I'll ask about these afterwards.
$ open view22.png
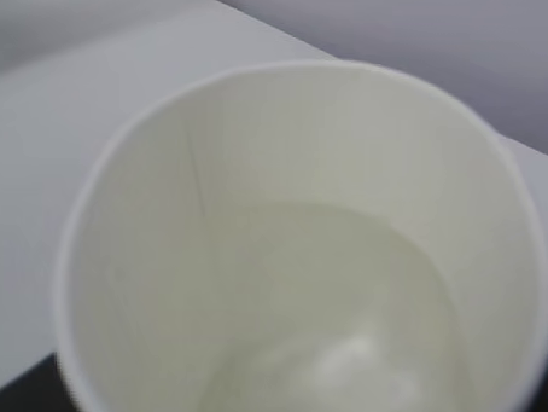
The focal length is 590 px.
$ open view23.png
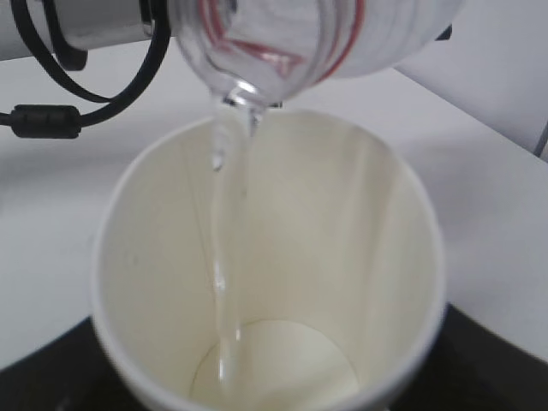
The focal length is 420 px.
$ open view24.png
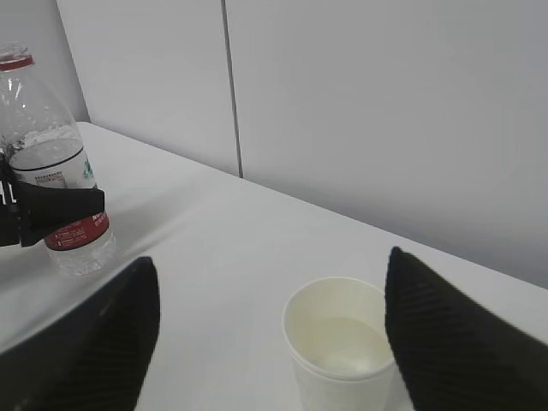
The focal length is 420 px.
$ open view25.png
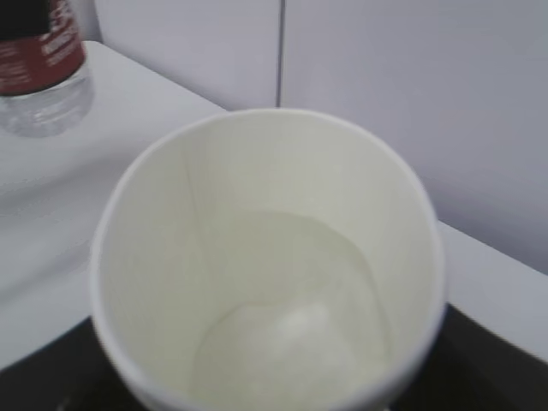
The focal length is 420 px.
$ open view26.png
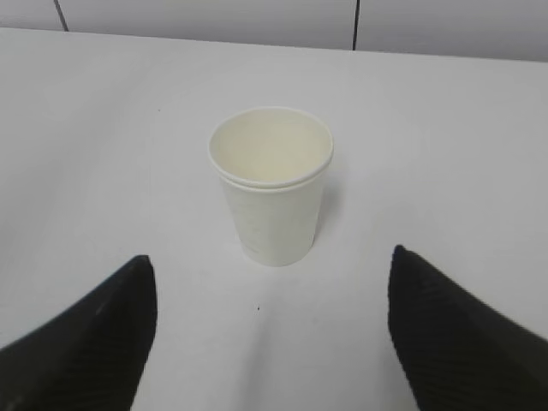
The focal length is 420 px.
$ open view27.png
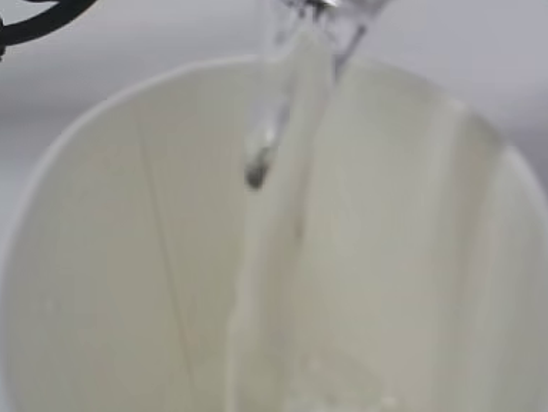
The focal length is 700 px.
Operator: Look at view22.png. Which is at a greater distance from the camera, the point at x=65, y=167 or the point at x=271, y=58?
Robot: As for the point at x=65, y=167 and the point at x=271, y=58, the farther away is the point at x=271, y=58.
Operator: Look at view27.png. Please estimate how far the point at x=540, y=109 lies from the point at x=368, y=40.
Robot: Measured point to point, the point at x=540, y=109 and the point at x=368, y=40 are 121 millimetres apart.
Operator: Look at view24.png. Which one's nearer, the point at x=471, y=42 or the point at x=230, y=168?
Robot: Depth-wise, of the point at x=471, y=42 and the point at x=230, y=168, the nearer is the point at x=471, y=42.
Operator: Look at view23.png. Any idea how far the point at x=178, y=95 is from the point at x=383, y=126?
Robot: Measured in 3D, the distance from the point at x=178, y=95 to the point at x=383, y=126 is 239 millimetres.
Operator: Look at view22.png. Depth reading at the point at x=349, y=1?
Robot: As far as I can tell, the point at x=349, y=1 is 354 millimetres from the camera.
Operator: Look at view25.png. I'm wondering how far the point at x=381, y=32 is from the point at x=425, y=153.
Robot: Measured point to point, the point at x=425, y=153 and the point at x=381, y=32 are 103 millimetres apart.
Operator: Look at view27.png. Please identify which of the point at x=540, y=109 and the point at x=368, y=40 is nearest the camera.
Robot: Out of the point at x=540, y=109 and the point at x=368, y=40, closest to the camera is the point at x=540, y=109.
